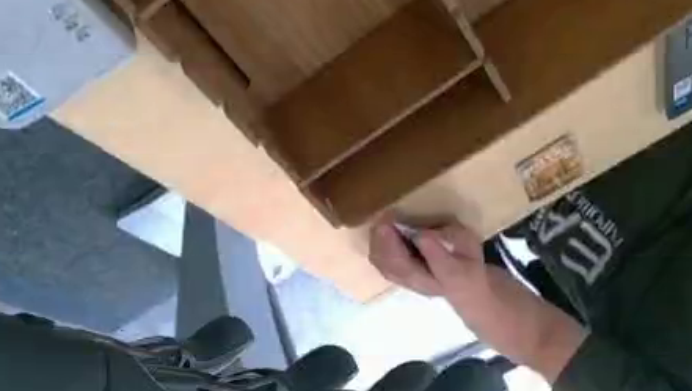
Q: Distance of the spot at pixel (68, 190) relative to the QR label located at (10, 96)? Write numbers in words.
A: one hundred thirty-six centimetres
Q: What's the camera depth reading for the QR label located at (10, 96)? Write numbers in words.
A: thirty-three centimetres
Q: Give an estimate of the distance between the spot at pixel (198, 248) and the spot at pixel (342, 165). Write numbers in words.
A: one hundred twenty-six centimetres
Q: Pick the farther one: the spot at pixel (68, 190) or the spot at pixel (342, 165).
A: the spot at pixel (68, 190)
